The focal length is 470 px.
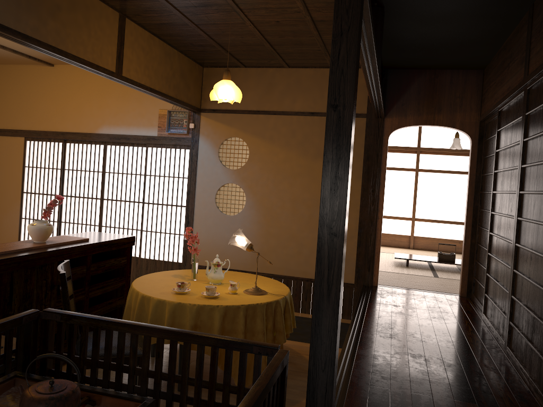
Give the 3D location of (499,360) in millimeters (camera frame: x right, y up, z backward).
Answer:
(1618, -1211, -3331)

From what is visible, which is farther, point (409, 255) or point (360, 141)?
point (409, 255)

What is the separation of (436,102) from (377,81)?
203 cm

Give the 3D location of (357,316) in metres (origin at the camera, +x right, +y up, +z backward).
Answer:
(0.78, -1.15, -4.28)

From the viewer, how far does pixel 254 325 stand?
344 centimetres

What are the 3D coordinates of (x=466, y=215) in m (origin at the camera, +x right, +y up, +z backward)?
(2.22, -0.29, -5.35)

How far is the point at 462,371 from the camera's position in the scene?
10.1ft

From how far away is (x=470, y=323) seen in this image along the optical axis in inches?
168

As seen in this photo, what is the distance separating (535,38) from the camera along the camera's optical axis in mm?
3318

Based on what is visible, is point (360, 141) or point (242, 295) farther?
point (360, 141)

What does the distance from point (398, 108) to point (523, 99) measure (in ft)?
6.84

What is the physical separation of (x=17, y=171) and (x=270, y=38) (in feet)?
14.7

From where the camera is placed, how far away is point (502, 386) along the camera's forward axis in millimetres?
2876

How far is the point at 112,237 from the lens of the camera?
443 cm

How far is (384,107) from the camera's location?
18.3 ft

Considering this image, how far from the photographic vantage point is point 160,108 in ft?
20.7

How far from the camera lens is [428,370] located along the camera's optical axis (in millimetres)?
3049

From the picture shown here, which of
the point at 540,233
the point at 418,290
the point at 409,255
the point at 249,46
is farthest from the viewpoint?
the point at 409,255

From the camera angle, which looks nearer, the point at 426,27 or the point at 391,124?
the point at 426,27

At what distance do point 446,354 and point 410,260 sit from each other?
4.67m

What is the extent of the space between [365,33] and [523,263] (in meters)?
1.97

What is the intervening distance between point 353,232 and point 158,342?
3963 mm

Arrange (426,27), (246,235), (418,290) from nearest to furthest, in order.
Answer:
(426,27) < (418,290) < (246,235)
